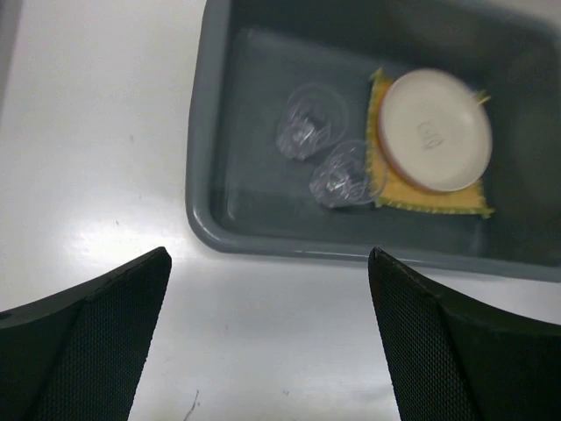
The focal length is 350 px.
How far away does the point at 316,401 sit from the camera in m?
0.47

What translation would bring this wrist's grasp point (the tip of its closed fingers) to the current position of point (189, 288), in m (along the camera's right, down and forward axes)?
(-0.113, 0.082, 0.301)

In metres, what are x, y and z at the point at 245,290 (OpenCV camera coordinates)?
(-0.047, 0.105, 0.468)

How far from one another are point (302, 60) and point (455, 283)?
1.409 feet

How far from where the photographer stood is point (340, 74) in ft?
1.80

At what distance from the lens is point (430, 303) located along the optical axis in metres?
0.09

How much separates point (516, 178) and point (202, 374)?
54.2 centimetres

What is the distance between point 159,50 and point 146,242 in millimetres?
270

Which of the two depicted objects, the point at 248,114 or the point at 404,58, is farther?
the point at 404,58

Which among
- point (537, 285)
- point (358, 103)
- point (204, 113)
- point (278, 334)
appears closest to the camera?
point (204, 113)

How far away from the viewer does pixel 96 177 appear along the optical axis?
17.30 inches

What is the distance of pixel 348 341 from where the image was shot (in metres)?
0.50

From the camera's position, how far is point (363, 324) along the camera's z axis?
1.656 feet

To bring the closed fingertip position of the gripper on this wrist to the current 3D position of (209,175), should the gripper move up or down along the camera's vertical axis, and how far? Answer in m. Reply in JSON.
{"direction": "up", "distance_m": 0.054}

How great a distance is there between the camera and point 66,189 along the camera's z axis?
16.88 inches

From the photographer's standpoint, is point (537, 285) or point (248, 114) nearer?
point (248, 114)

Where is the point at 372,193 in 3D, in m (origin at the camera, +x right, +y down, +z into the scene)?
(0.138, -0.030, 0.513)

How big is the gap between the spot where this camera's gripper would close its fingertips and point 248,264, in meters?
0.33

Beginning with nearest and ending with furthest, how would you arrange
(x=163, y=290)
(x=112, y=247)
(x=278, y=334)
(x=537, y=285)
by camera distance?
(x=163, y=290)
(x=112, y=247)
(x=278, y=334)
(x=537, y=285)

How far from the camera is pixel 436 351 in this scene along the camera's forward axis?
82 millimetres

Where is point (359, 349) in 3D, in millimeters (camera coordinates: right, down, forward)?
(115, 197, 498)

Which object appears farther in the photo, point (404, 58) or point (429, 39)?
point (404, 58)

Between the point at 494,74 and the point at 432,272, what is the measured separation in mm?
345

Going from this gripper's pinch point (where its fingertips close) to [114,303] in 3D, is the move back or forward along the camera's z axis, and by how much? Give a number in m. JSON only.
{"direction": "back", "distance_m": 0.049}

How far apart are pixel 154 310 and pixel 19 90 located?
45.3 cm

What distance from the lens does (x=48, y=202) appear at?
16.61 inches

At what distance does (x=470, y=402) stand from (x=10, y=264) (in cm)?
49.1
